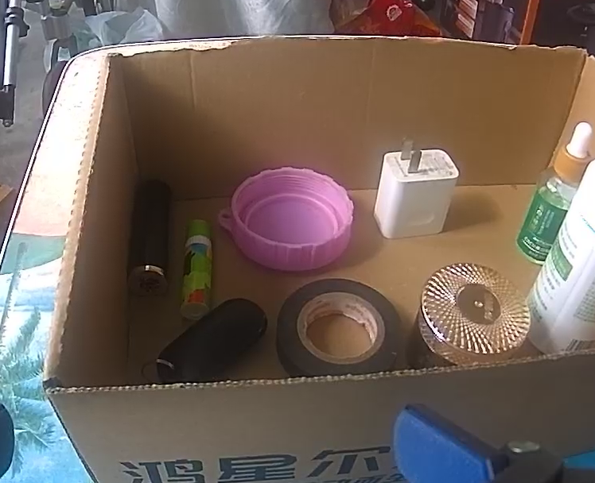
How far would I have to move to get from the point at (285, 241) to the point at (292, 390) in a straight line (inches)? 7.9 in
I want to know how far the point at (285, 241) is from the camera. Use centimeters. 37.5 cm
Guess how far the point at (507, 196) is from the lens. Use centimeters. 42.7 cm
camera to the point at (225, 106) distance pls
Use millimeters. 360 mm
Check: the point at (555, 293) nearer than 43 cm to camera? yep
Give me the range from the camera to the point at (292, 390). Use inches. 7.1 in
